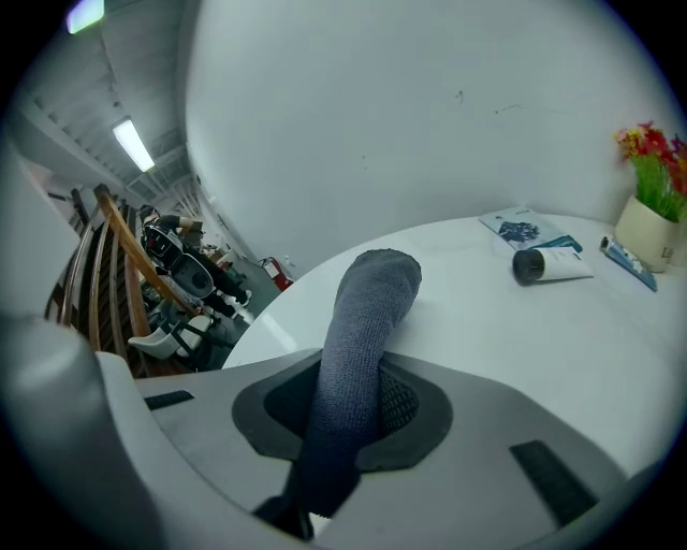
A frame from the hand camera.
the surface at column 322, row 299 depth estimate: 24 cm.
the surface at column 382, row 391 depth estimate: 7 cm.
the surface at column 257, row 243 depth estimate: 159 cm.
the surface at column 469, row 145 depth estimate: 20 cm.
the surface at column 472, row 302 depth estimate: 14 cm.
